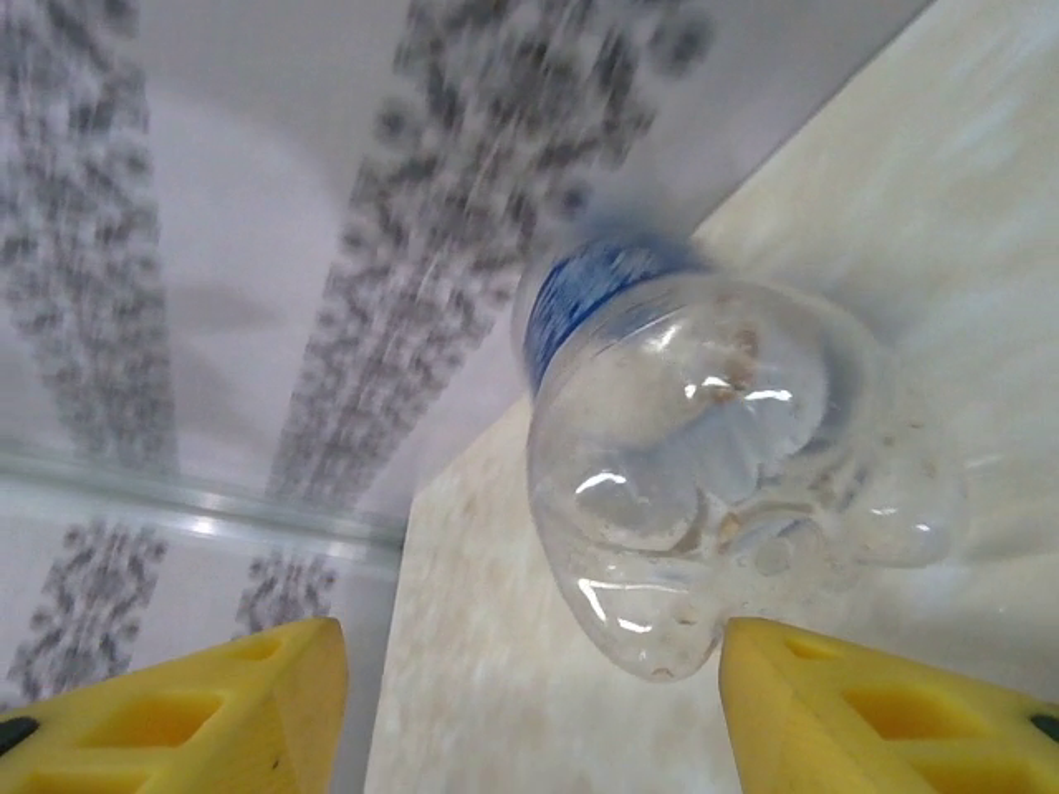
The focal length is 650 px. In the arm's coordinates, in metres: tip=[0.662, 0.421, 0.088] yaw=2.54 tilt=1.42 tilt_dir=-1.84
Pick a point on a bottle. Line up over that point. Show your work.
Bottle: pixel (733, 454)
Spot straight below the gripper: (872, 708)
Gap right in the image ≈ 0.025 m (as if seen from straight overhead; perspective puts the point's pixel left of the landing spot)
Gap up in the image ≈ 0.025 m
Image right, in the arm's axes = (cos(yaw), sin(yaw)) = (cos(2.54), sin(2.54)) = (-0.824, 0.566)
Image up, in the arm's axes = (-sin(yaw), cos(yaw)) = (-0.566, -0.824)
Move = gap right × image right + gap up × image up = 0.025 × (-0.824, 0.566) + 0.025 × (-0.566, -0.824) = (-0.035, -0.006) m
Goal = tip + move = (0.662, 0.421) + (-0.035, -0.006) = (0.627, 0.415) m
Distance to move = √((-0.035)² + (-0.006)²) = 0.036 m
Lined up to begin with (within 0.02 m)? 0.036 ≥ 0.02, so no
